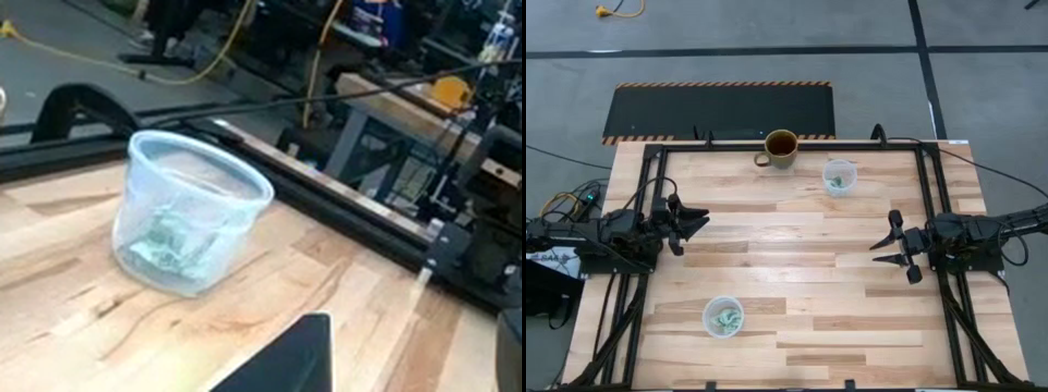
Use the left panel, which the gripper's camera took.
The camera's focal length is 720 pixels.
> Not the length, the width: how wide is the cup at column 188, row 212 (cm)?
9.2 cm
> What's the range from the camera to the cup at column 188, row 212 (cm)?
47.6 cm
